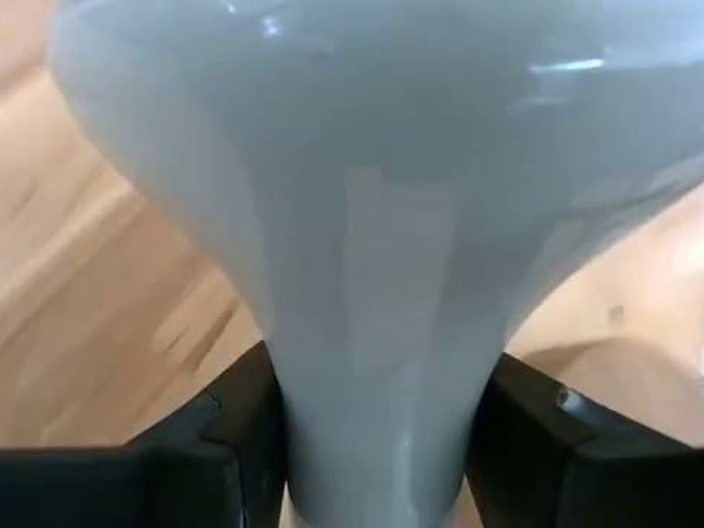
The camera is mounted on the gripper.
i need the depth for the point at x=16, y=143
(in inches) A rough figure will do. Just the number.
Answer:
5
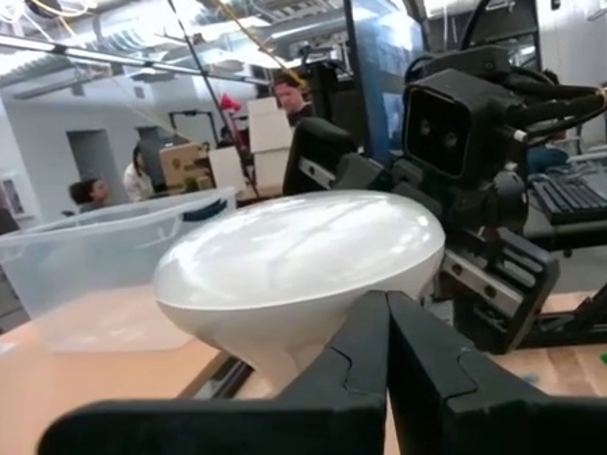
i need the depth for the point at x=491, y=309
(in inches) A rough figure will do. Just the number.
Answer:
10
